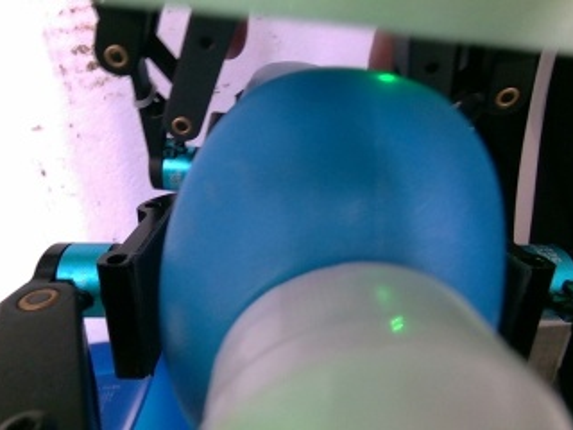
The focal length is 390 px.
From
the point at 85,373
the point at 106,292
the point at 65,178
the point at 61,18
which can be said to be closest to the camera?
the point at 85,373

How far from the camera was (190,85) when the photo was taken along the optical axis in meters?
0.088

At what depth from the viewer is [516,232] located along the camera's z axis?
0.397 meters

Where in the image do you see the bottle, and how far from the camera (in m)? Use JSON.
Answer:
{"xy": [330, 223], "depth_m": 0.074}

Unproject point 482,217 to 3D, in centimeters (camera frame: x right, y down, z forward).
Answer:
(4.0, 0.1, 8.1)

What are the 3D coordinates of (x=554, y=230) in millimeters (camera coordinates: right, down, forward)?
(256, 15, 380)

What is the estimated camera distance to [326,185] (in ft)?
0.245

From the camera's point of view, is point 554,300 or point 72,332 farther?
point 554,300

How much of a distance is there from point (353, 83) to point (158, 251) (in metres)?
0.062

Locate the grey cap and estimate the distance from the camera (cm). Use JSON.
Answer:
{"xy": [375, 357], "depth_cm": 5.5}

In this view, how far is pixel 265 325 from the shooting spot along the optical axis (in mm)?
65

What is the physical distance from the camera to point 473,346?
0.058 m

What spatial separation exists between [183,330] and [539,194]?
0.389m

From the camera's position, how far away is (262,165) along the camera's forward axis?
7.7cm

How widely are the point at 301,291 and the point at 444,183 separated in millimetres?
35

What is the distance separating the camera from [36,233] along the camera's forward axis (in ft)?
0.940

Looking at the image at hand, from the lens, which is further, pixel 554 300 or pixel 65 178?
pixel 65 178

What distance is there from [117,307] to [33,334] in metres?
0.020

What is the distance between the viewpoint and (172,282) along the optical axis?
0.084m
